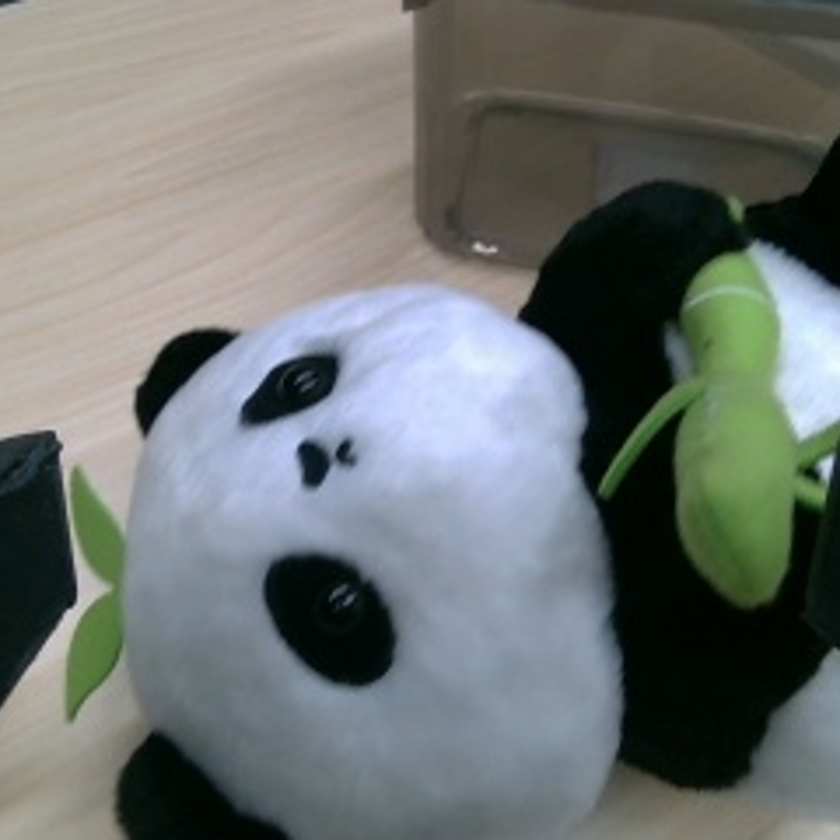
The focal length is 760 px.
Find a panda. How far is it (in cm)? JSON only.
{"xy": [379, 666], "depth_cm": 13.9}
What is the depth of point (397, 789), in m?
0.14
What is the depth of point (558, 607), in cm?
13.8
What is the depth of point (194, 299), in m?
0.31
